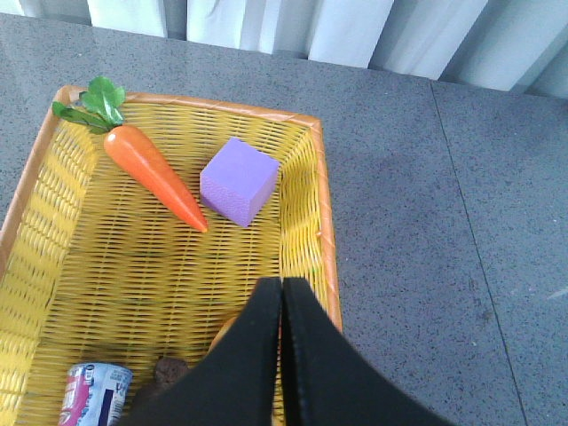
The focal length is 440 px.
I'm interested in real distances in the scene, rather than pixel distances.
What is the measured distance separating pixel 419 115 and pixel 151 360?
0.489 meters

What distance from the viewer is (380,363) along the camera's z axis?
440mm

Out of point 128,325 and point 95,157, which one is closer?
point 128,325

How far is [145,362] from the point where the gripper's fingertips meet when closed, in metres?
0.315

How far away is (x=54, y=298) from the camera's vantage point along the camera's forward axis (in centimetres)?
40.1

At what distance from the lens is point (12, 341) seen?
1.150ft

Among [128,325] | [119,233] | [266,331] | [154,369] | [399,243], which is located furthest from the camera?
[399,243]

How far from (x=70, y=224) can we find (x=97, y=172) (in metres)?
0.069

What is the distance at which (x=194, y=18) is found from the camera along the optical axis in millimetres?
600

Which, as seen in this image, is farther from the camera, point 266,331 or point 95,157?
point 95,157

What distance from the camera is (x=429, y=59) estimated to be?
66.6 cm

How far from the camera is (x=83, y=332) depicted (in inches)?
15.37

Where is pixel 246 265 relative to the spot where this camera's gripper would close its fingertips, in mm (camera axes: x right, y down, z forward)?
(-39, 34, 341)

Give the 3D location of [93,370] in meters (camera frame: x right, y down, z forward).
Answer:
(-0.142, 0.127, 0.335)

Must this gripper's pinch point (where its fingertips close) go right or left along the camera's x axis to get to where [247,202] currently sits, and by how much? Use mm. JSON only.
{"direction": "left", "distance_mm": 37}

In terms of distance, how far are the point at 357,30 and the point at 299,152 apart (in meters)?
0.229

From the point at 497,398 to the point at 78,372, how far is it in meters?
0.394

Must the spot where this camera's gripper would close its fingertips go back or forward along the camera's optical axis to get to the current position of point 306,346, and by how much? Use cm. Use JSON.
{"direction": "back", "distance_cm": 3.8}

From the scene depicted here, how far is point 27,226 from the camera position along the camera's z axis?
1.240ft

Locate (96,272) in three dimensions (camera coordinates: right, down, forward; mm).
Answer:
(-177, 67, 421)

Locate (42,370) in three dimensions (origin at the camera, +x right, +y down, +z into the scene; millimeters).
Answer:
(-199, 140, 368)

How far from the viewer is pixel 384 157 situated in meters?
0.590

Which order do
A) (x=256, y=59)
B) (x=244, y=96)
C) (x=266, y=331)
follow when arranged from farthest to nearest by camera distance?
(x=256, y=59)
(x=244, y=96)
(x=266, y=331)

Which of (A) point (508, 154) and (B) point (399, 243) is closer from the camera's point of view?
(B) point (399, 243)

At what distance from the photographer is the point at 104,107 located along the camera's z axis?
451 millimetres

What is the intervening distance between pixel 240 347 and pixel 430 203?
525 millimetres

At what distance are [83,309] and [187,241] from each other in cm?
11.4
